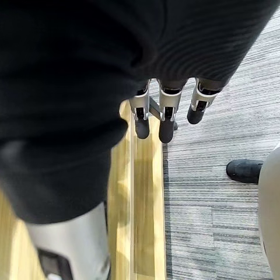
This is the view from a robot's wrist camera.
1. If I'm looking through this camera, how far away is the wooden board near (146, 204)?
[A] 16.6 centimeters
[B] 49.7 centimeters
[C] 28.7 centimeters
B
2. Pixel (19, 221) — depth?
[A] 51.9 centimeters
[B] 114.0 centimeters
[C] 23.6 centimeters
C
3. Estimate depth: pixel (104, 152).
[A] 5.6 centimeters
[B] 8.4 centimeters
A
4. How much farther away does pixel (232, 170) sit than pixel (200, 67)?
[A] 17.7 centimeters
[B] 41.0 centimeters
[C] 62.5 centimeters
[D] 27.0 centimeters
B
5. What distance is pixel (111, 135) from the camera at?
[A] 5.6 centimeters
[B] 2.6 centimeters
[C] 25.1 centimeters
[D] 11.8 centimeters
A
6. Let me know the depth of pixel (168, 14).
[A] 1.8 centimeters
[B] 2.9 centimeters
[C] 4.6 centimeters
C
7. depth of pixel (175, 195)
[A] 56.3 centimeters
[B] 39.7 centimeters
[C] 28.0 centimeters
A
